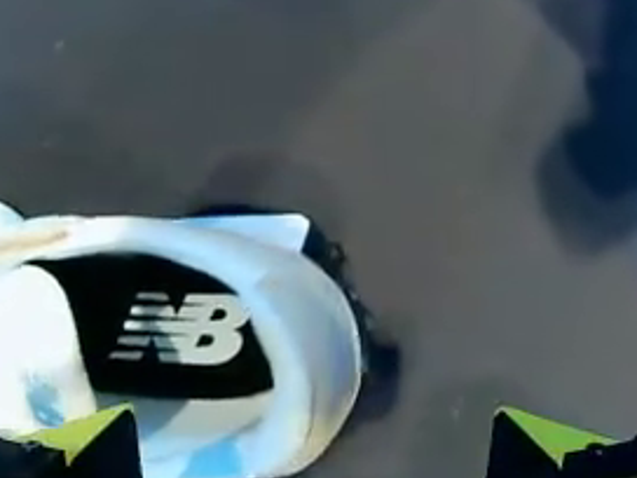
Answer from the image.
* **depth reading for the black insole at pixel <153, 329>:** 18.0 cm
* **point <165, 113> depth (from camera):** 22.0 cm
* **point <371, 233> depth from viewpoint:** 23.0 cm
